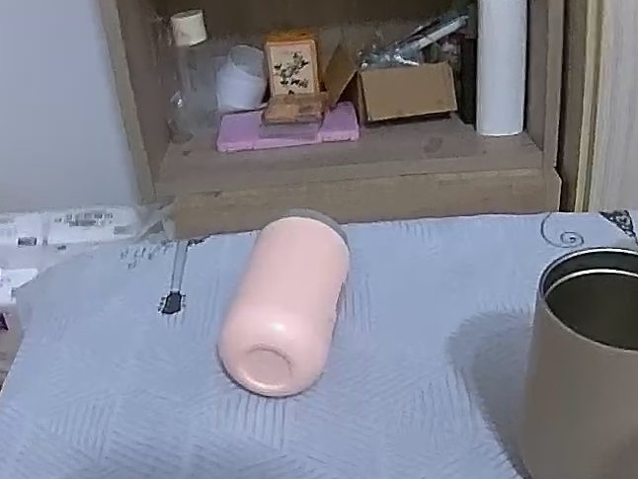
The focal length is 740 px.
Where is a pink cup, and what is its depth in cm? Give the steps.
Position in the image: (279, 321)
Endpoints: (237, 290), (336, 316)
Size in pixels = √((336 − 237)² + (316 − 290)²) = 102 px
Physical size ≈ 5.4 cm
Distance = focal length × physical size ÷ size in pixels = 740 × 5.4 ÷ 102 = 39.2 cm
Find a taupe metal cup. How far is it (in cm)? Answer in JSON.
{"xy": [620, 321], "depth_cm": 31.7}
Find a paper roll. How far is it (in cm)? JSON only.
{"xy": [500, 9], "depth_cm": 76.3}
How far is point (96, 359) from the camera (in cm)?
44.0
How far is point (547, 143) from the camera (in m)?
0.809
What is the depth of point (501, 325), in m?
0.438
